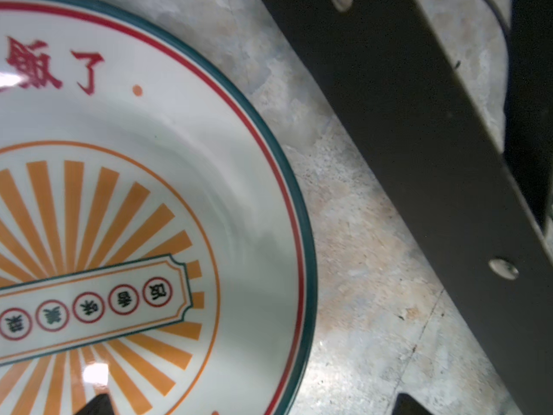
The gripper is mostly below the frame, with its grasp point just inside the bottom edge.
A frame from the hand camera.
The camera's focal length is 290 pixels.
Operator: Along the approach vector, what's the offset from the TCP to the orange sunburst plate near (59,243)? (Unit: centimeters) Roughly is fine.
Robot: 5 cm
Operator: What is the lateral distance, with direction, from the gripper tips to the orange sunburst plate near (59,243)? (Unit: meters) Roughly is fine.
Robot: left by 0.08 m
